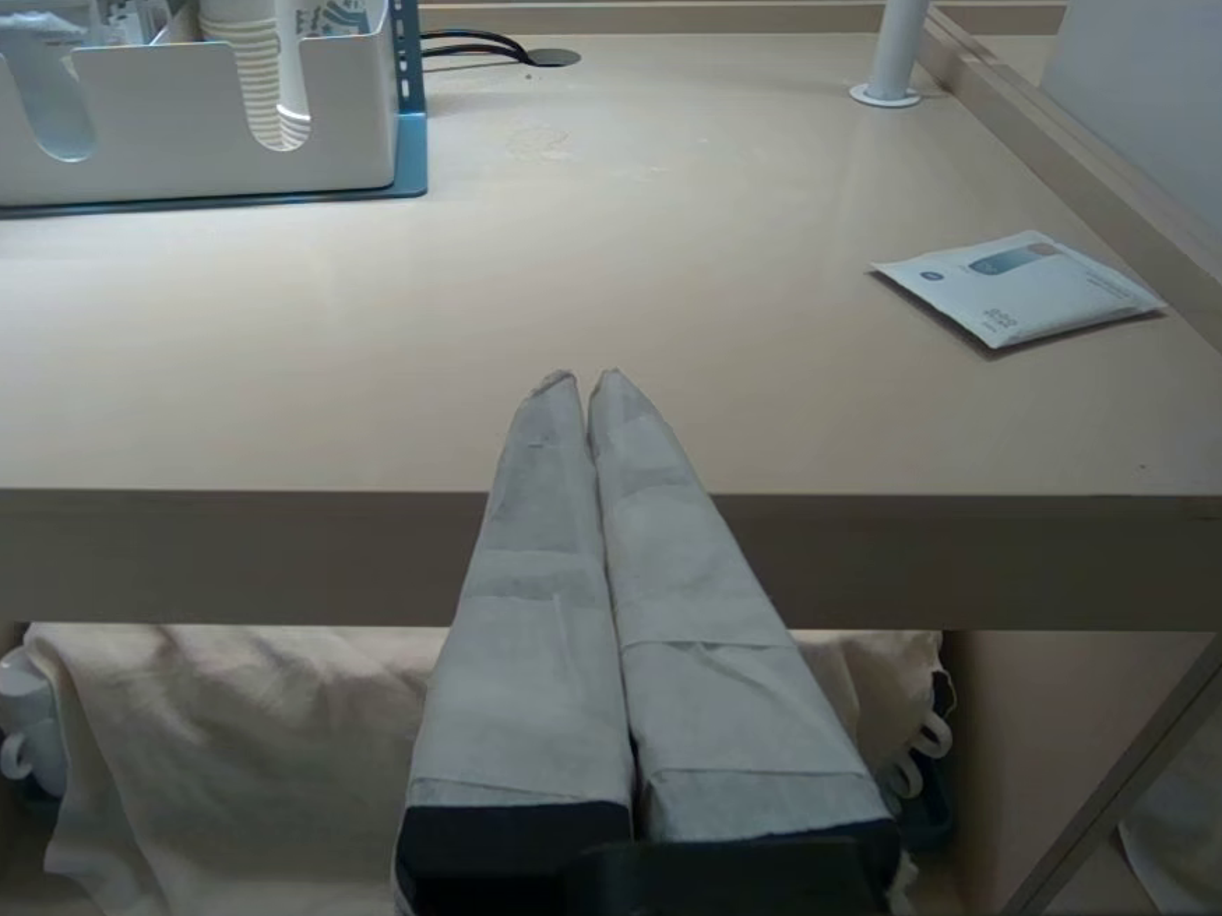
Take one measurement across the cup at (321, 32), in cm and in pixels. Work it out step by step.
Real span ≈ 5.4 cm
Opposite edges: (281, 35), (368, 30)
Span in the image = √((368 − 281)² + (35 − 30)²) = 87 px
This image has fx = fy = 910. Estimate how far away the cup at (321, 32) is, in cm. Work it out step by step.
Depth = focal length × real span / span in the image = 910 × 5.4 / 87 = 56.5 cm
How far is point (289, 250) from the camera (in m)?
0.566
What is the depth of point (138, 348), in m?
0.486
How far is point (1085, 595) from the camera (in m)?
0.432
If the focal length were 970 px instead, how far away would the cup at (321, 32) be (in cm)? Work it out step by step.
Depth = focal length × real span / span in the image = 970 × 5.4 / 87 = 60.2 cm
